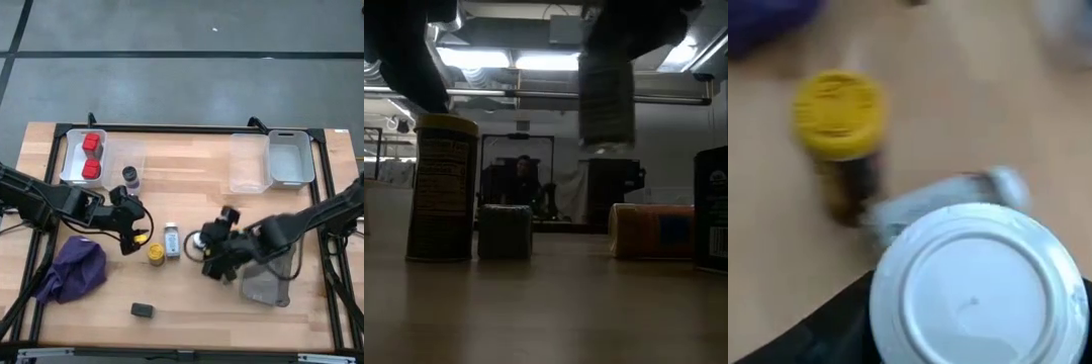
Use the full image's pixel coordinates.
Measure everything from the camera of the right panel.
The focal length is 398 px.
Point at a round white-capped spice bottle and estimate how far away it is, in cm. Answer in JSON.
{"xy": [977, 306], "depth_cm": 8.3}
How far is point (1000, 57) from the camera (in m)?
0.376
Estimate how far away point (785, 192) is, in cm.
30.6
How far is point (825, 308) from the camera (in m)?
0.079
